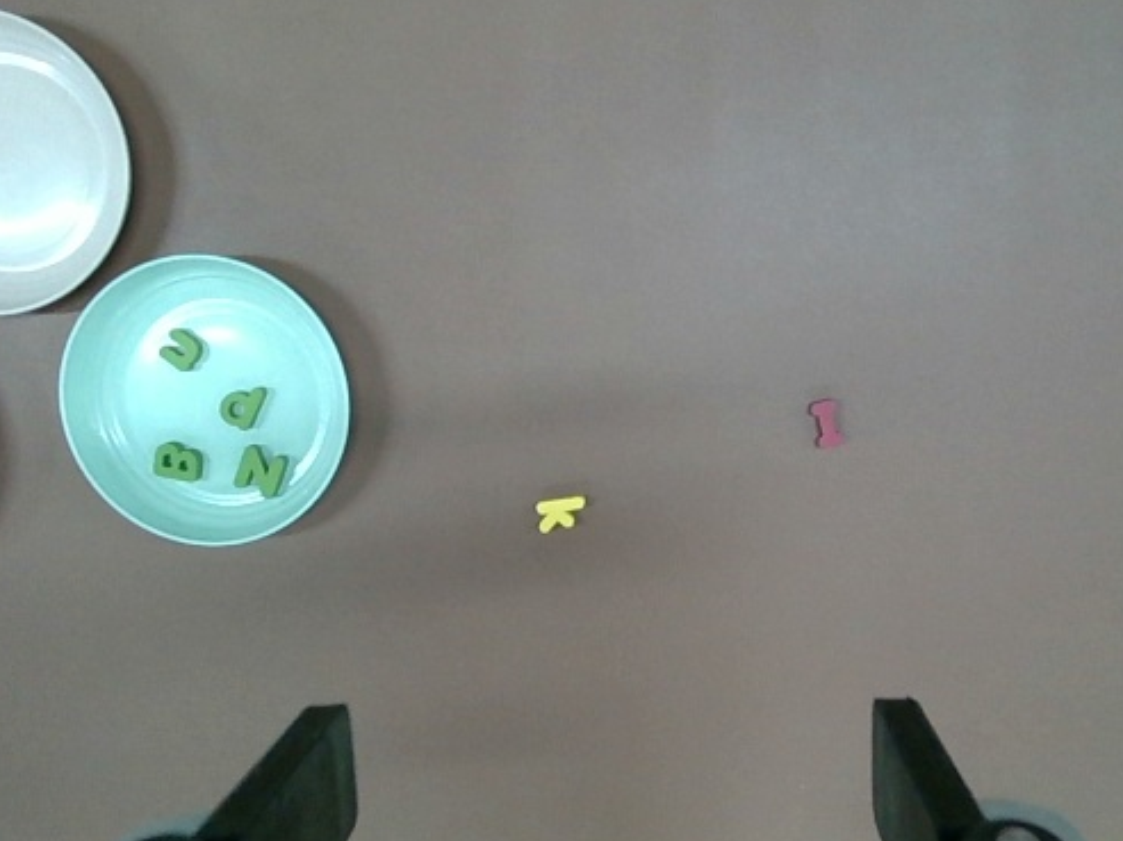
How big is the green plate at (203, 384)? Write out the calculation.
Real size ≈ 19.7 cm
Opposite edges: (205, 256), (205, 543)
Size in the image = 543 - 256 = 287 px
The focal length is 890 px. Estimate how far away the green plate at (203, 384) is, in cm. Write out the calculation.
Depth = focal length * real size / size in the image = 890 * 19.7 / 287 = 61.1 cm
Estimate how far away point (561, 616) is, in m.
0.63
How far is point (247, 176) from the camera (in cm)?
59.5
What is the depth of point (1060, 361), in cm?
60.1
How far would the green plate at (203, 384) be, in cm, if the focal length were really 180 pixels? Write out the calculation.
Depth = focal length * real size / size in the image = 180 * 19.7 / 287 = 12.4 cm
